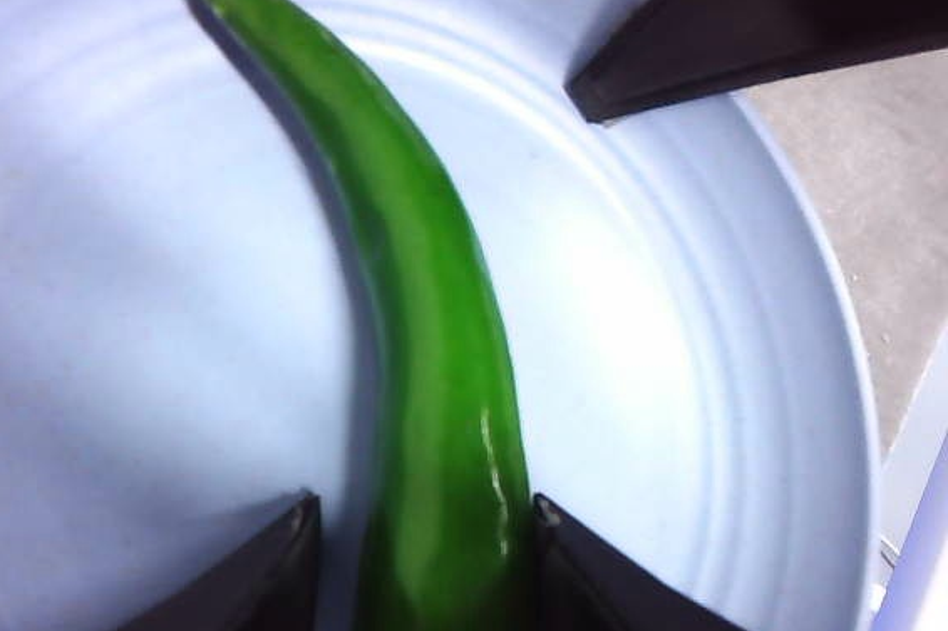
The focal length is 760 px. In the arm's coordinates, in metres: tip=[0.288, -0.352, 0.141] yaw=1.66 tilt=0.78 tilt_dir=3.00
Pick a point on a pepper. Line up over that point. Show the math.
Pepper: pixel (437, 385)
Where the gripper would land: (424, 521)
Error right in the picture ~ 0.000 m
Error up in the picture ~ 0.020 m
Picture right, in the arm's axes = (cos(yaw), sin(yaw)) = (cos(1.66), sin(1.66)) = (-0.089, 0.996)
Picture up, in the arm's axes = (-sin(yaw), cos(yaw)) = (-0.996, -0.089)
Move = error right * picture right + error up * picture up = 0.000 * (-0.089, 0.996) + 0.020 * (-0.996, -0.089) = (-0.020, -0.002) m
New position = tip + move = (0.288, -0.352) + (-0.020, -0.002) = (0.268, -0.354) m
Distance to move = sqrt((-0.020)**2 + (-0.002)**2) = 0.02010 m
Lined up already (within 0.02 m)? 0.02010 >= 0.02, so no
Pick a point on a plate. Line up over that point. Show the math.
Plate: pixel (79, 300)
Where the gripper would land: (424, 521)
Error right in the picture ~ -0.062 m
Error up in the picture ~ 0.036 m
Picture right, in the arm's axes = (cos(yaw), sin(yaw)) = (cos(1.66), sin(1.66)) = (-0.089, 0.996)
Picture up, in the arm's axes = (-sin(yaw), cos(yaw)) = (-0.996, -0.089)
Move = error right * picture right + error up * picture up = -0.062 * (-0.089, 0.996) + 0.036 * (-0.996, -0.089) = (-0.030, -0.065) m
New position = tip + move = (0.288, -0.352) + (-0.030, -0.065) = (0.258, -0.417) m
Distance to move = sqrt((-0.030)**2 + (-0.065)**2) = 0.072 m
Lined up already (within 0.02 m)? 0.072 >= 0.02, so no
